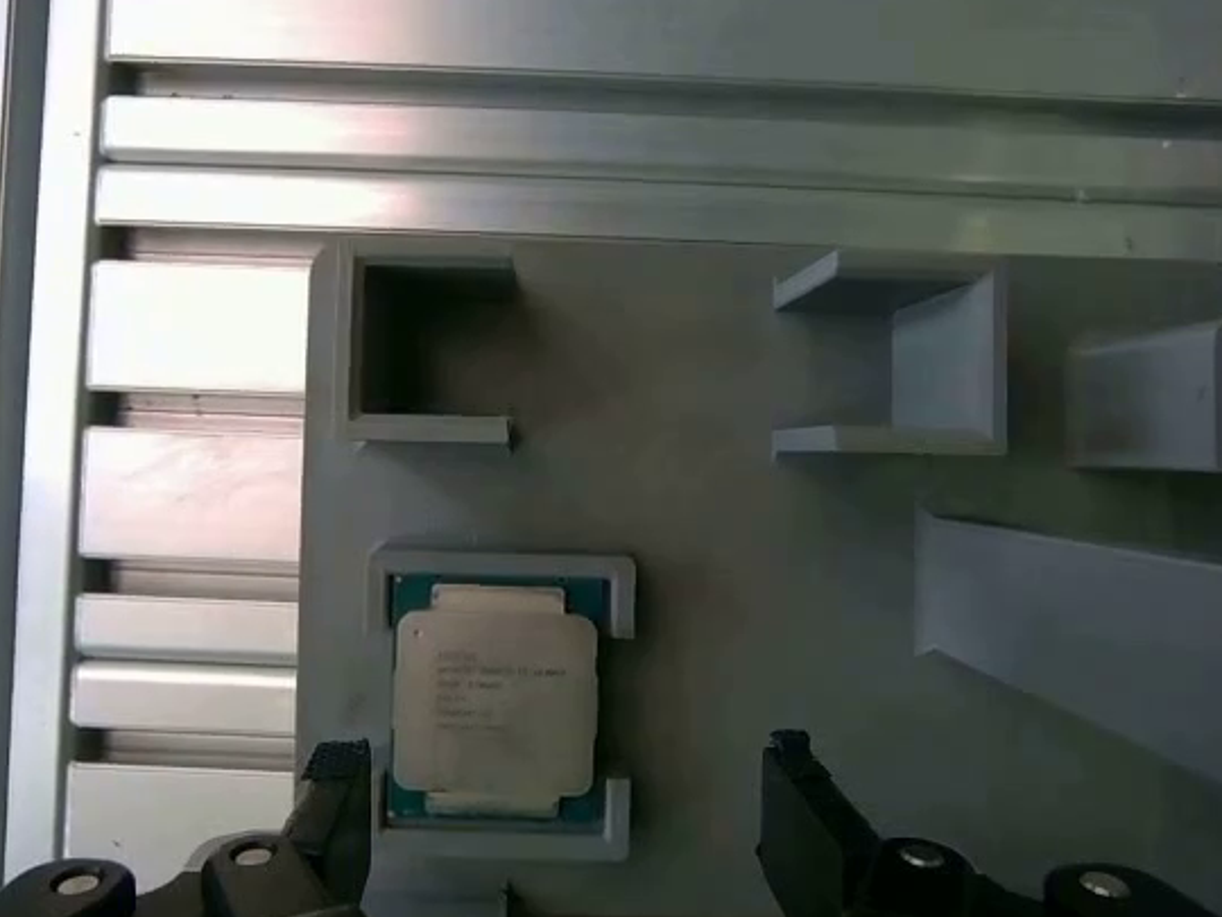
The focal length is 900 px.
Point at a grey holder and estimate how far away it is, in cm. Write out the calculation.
Location: (935, 306)
Endpoints: (889, 254), (889, 451)
Apparent span = 451 − 254 = 197 px
Real span ≈ 3.8 cm
Depth = focal length × real span ÷ apparent span = 900 × 3.8 ÷ 197 = 17.4 cm
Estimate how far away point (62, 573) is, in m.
0.214
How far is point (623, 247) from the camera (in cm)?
20.9
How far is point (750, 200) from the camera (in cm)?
21.6
